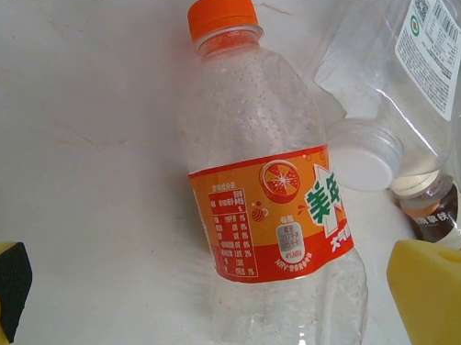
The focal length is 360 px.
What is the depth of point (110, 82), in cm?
15.4
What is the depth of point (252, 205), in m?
0.124
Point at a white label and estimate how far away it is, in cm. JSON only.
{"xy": [431, 42], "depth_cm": 22.1}
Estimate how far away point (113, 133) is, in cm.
15.0
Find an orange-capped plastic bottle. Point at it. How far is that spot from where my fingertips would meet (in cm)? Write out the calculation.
Where the fingertips would meet: at (207, 259), depth ≈ 9.4 cm
Orange-capped plastic bottle: at (289, 288), depth ≈ 11.9 cm
Ahead = object depth − fingertip depth = 11.9 − 9.4 = 2.5 cm
Right of the fingertips ≈ 2.8 cm
Down from the fingertips ≈ 1.9 cm
Total distance = √(ahead² + right² + down²) = √(2.5² + 2.8² + 1.9²) = 4.2 cm
